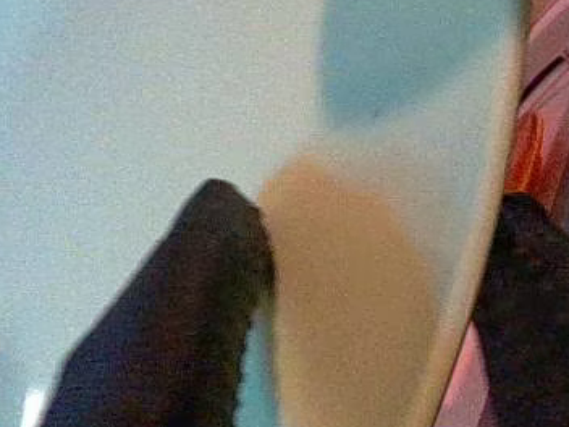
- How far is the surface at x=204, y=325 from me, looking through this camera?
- 71 mm
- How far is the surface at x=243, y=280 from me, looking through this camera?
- 85 mm
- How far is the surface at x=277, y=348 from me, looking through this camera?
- 100 mm
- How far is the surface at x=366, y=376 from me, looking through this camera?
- 85 mm
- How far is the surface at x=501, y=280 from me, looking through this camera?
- 81 mm
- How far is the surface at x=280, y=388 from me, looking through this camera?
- 97 mm
